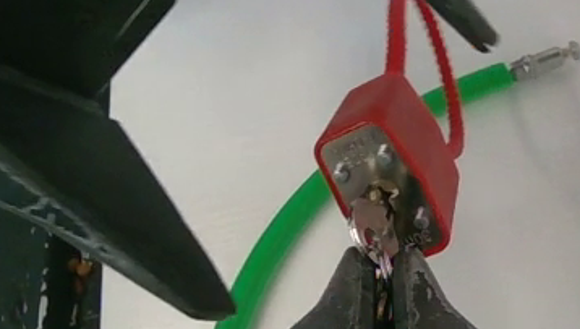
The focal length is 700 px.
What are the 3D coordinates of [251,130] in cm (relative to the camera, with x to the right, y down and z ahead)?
(-1.7, -1.6, 34.9)

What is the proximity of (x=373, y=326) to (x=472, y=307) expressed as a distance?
0.586 feet

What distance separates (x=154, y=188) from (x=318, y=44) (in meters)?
0.205

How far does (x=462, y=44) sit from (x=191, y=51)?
0.147 m

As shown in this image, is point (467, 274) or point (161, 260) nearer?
point (161, 260)

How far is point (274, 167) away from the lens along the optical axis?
33.2 centimetres

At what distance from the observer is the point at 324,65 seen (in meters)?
0.357

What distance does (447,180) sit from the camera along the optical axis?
0.152 m

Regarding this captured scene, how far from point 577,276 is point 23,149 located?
0.205 meters

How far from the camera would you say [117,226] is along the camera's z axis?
151 millimetres

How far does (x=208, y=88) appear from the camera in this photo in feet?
1.223

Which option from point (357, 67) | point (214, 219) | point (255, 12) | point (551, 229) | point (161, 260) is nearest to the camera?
point (161, 260)

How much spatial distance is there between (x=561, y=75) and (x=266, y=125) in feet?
0.470

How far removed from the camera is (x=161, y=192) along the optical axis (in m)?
0.178

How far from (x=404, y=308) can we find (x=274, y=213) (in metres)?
0.216

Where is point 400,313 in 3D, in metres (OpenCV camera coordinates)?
(0.017, 0.022, 0.103)

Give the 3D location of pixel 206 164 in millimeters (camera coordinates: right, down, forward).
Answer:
(-39, 0, 346)

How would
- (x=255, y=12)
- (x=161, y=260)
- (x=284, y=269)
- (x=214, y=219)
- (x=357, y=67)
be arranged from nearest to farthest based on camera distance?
(x=161, y=260) → (x=284, y=269) → (x=214, y=219) → (x=357, y=67) → (x=255, y=12)

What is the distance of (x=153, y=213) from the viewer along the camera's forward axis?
0.547 feet

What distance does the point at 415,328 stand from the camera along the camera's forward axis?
9.5cm

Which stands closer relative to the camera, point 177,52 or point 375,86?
point 375,86

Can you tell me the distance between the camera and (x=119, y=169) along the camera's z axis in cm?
17.3

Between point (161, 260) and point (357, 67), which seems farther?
point (357, 67)
